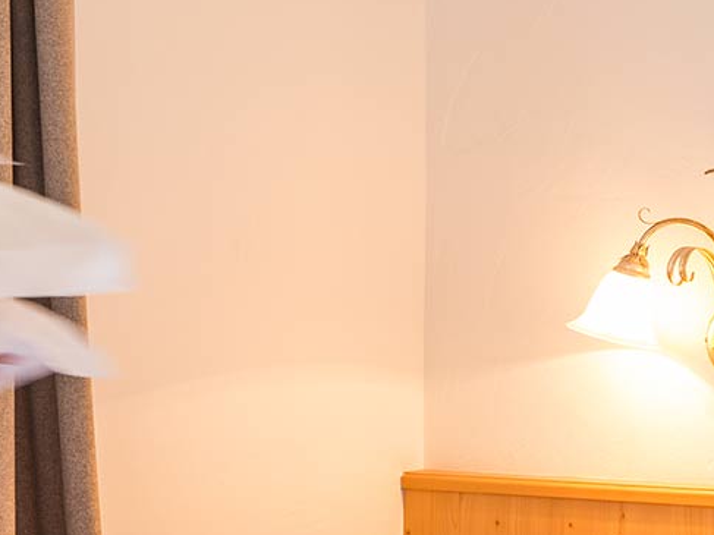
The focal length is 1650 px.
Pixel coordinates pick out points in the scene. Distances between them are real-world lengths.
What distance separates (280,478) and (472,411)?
0.40 metres

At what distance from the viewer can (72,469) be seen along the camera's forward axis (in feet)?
8.29

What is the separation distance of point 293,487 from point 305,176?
1.89 feet

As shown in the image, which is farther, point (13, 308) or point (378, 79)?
point (378, 79)

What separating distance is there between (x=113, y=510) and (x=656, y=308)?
1001 mm

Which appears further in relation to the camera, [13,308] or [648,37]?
[648,37]

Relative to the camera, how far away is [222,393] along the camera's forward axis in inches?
116

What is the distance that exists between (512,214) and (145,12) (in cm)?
79

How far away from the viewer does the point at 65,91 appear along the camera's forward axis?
253 cm

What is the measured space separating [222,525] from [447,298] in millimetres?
636

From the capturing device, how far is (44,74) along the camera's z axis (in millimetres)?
2532

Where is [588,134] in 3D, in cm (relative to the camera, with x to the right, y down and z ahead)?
(41, -24, 307)

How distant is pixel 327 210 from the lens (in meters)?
3.12

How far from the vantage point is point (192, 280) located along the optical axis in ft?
9.54

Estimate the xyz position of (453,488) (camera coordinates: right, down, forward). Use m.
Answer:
(0.18, 0.41, 3.14)

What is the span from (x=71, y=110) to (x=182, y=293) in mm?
470

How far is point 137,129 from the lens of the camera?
2.83 metres

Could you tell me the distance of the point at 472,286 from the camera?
3192mm

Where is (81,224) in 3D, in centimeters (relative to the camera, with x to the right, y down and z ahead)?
(-21, -3, 123)

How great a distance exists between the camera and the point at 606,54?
3.06 m
